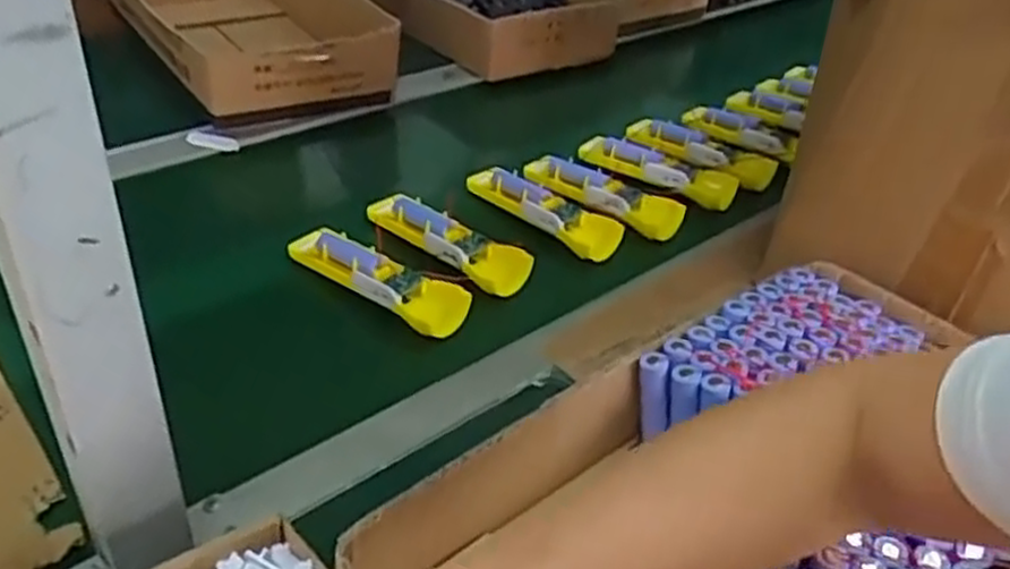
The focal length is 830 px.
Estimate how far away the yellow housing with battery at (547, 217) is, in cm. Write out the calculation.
Endpoints: (467, 178), (618, 248)
Real size: about 15.2 cm
Size in pixels = sqrt((618 - 467)^2 + (248 - 178)^2) = 166 px
Distance = focal length * real size / size in pixels = 830 * 15.2 / 166 = 76.0 cm
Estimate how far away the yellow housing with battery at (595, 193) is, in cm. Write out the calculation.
Endpoints: (523, 166), (679, 227)
Real size: about 15.8 cm
Size in pixels = sqrt((679 - 523)^2 + (227 - 166)^2) = 168 px
Distance = focal length * real size / size in pixels = 830 * 15.8 / 168 = 78.1 cm
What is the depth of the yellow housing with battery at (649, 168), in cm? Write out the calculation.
Endpoints: (581, 145), (735, 197)
Real size: about 16.3 cm
Size in pixels = sqrt((735 - 581)^2 + (197 - 145)^2) = 163 px
Distance = focal length * real size / size in pixels = 830 * 16.3 / 163 = 83.0 cm
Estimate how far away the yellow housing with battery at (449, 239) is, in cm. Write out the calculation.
Endpoints: (368, 205), (526, 281)
Real size: about 14.9 cm
Size in pixels = sqrt((526 - 368)^2 + (281 - 205)^2) = 175 px
Distance = focal length * real size / size in pixels = 830 * 14.9 / 175 = 70.7 cm
